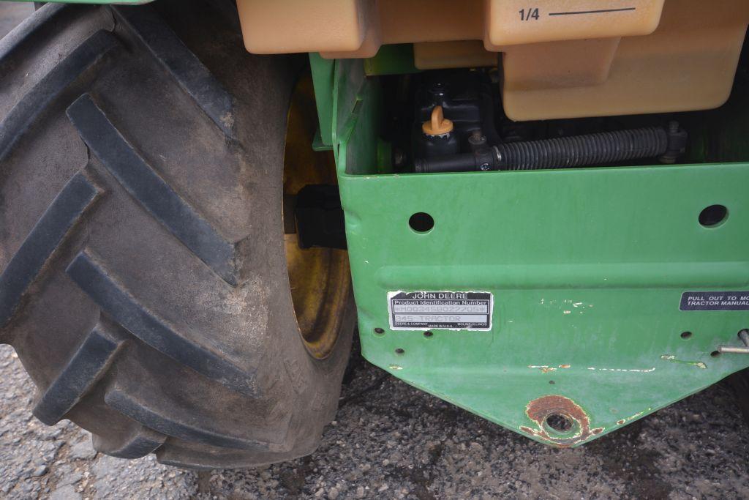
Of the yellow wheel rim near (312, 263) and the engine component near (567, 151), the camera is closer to the engine component.
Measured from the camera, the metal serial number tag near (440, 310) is 86 centimeters away.
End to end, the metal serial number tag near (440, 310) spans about 9 centimeters.
